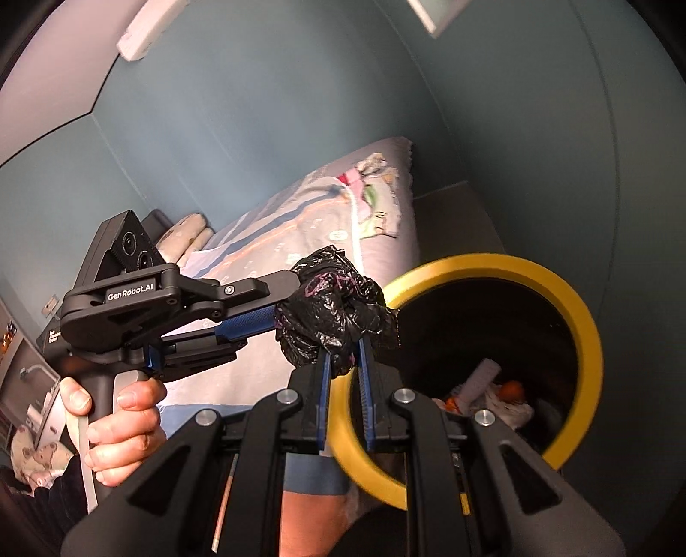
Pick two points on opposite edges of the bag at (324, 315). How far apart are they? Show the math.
True size ≈ 6.7 cm
Opposite edges: (276, 340), (380, 287)
Size in pixels = sqrt((380 - 276)^2 + (340 - 287)^2) = 117 px
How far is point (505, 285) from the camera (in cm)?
26.2
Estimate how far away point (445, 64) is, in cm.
59.5
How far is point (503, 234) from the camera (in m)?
0.911
